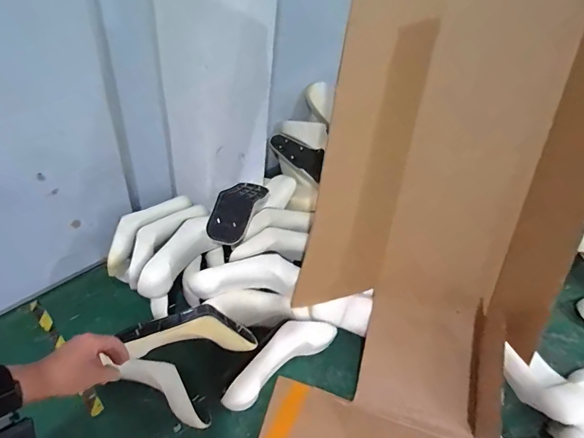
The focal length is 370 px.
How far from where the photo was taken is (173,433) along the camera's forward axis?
1205mm

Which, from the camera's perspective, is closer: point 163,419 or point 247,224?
point 163,419

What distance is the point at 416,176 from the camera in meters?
1.986

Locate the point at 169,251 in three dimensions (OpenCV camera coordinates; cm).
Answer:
(-48.6, 12.9, 141.9)

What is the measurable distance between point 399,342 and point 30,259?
5.685 ft

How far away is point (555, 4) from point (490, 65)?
0.284 m

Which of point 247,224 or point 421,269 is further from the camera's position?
point 421,269

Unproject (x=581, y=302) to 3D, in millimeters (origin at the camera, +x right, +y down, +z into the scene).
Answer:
(1456, 422, 2010)

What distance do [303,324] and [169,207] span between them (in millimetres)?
780

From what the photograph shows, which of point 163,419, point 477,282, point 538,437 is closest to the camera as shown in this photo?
point 163,419

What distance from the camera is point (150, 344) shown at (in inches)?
46.96

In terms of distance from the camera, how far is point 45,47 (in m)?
0.939

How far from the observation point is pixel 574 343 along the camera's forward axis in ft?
6.151

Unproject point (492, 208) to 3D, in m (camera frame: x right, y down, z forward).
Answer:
(0.929, -0.049, 1.818)

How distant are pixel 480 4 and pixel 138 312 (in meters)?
1.995

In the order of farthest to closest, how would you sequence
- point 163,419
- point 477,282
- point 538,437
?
point 477,282 → point 538,437 → point 163,419

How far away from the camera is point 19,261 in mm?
1453

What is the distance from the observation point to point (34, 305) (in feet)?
4.937

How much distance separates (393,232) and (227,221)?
934 millimetres

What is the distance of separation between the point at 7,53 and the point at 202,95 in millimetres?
755

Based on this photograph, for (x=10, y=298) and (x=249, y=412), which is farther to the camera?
(x=10, y=298)

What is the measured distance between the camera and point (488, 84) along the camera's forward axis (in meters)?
1.759

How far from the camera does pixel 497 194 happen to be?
181.2 centimetres
